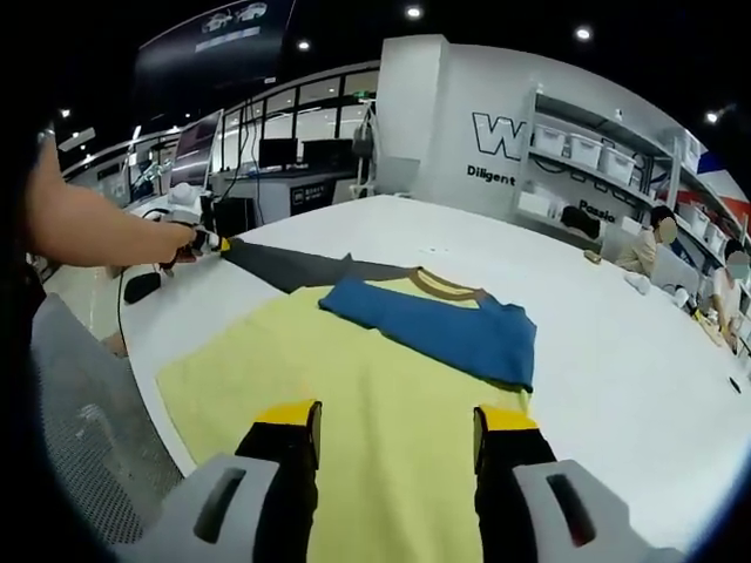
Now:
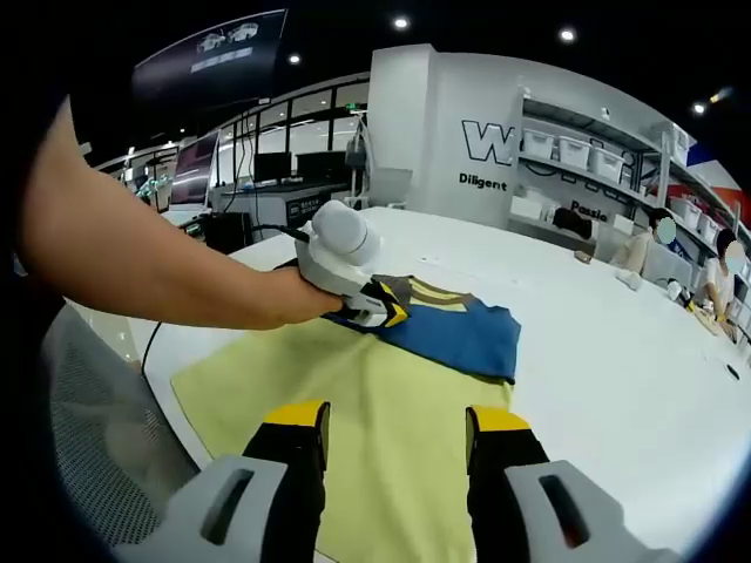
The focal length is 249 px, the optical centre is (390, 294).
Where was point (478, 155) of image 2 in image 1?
[487, 148]
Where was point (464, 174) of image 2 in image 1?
[472, 166]
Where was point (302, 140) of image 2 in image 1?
[308, 127]
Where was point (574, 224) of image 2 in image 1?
[582, 223]
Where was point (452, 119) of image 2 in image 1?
[462, 111]
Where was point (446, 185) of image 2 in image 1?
[454, 177]
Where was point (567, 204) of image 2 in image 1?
[575, 203]
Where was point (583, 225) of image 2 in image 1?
[591, 225]
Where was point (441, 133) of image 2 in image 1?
[451, 124]
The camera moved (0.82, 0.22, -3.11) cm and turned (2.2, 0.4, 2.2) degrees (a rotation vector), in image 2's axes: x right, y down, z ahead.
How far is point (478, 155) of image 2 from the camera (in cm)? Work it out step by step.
In image 1: (487, 148)
Lens distortion: too large to triangulate
Estimated depth ≈ 220.7 cm
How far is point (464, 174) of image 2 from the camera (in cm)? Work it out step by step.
In image 1: (472, 166)
Lens distortion: too large to triangulate
Estimated depth ≈ 236.5 cm
